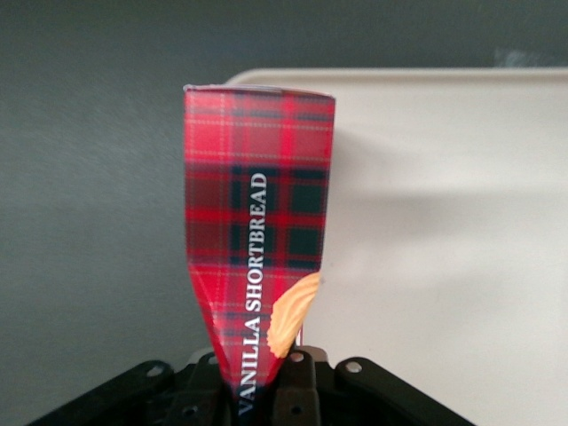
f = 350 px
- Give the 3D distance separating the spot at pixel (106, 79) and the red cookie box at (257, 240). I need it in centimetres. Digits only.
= 17.1
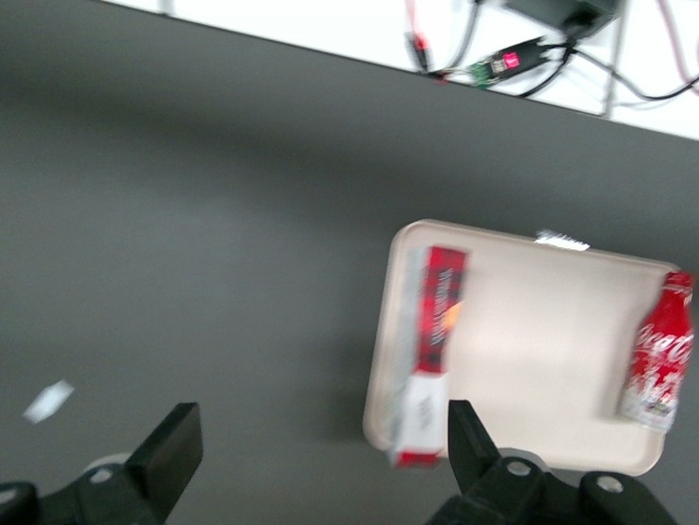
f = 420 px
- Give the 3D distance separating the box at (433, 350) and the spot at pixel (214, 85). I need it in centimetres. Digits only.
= 36.7
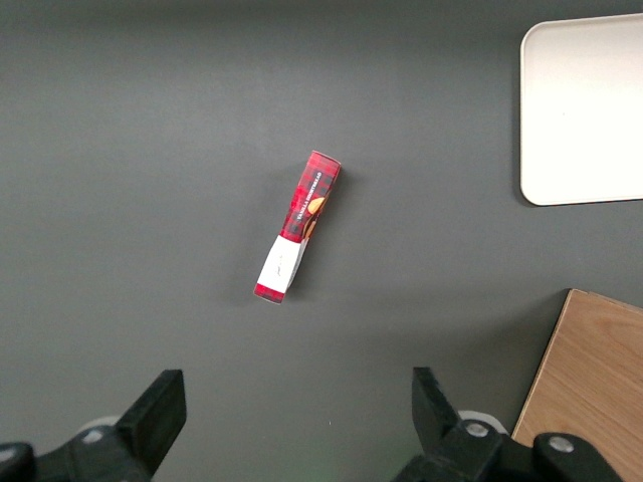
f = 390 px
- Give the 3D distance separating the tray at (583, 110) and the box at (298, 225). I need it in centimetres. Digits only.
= 46.1
